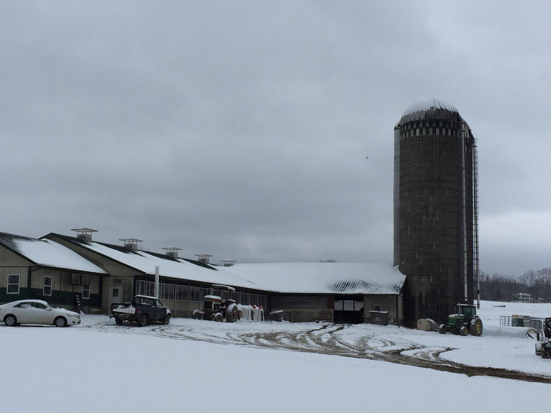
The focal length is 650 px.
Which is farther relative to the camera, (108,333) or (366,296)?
(366,296)

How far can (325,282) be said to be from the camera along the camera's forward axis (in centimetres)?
6588

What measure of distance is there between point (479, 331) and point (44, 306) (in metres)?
36.0

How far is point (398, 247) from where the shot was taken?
6768cm

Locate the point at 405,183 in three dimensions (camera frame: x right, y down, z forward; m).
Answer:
(12.57, -2.20, 63.96)

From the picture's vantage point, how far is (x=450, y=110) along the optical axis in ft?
211

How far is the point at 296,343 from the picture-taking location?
98.7 feet

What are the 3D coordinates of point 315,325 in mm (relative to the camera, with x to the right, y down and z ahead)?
(3226, 9551, 52011)

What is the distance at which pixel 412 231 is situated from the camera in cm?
6322

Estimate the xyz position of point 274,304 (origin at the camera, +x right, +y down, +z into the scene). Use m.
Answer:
(-0.15, 9.83, 65.16)

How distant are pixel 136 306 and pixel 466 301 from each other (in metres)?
37.0

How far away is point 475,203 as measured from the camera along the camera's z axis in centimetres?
6661

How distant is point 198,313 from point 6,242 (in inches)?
567

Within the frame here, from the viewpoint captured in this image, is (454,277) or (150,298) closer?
(150,298)

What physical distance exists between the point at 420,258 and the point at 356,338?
26.3 m

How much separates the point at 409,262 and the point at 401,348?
33.4 meters

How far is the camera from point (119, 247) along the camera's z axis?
53.9 meters

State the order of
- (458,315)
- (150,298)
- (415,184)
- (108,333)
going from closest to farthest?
(108,333), (150,298), (458,315), (415,184)

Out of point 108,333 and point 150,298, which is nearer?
point 108,333

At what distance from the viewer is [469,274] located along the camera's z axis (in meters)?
65.0

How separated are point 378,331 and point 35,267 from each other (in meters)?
24.9

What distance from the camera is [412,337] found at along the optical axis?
43.4 m

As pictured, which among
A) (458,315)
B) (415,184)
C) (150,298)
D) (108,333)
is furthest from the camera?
(415,184)
